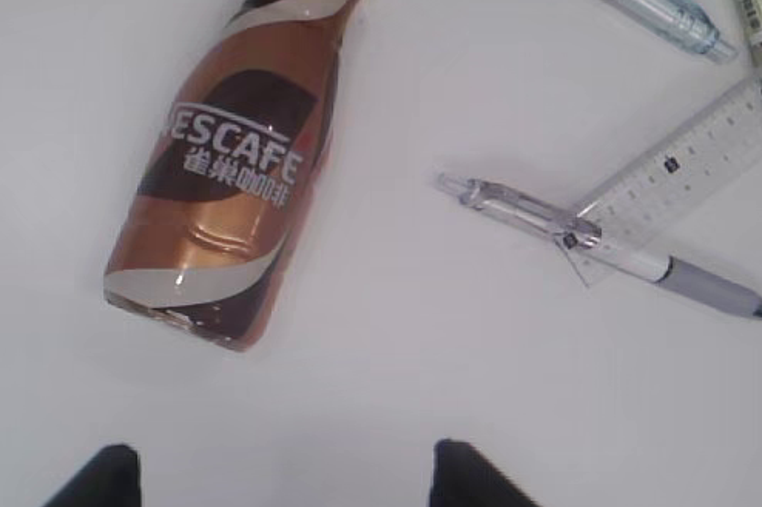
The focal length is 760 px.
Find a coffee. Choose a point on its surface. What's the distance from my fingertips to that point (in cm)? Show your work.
Where the fingertips would meet: pixel (287, 497), depth ≈ 12.0 cm
Coffee: pixel (233, 185), depth ≈ 23.6 cm
Ahead = object depth − fingertip depth = 23.6 − 12.0 = 11.6 cm
Right of the fingertips ≈ -1.5 cm
Down from the fingertips ≈ -6.7 cm
Distance = √(ahead² + right² + down²) = √(11.6² + (-1.5)² + (-6.7)²) = 13.5 cm
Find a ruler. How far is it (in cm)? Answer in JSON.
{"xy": [688, 147], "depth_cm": 29.7}
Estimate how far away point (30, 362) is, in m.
0.288
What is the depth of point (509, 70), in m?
0.304
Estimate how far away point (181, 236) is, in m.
0.235
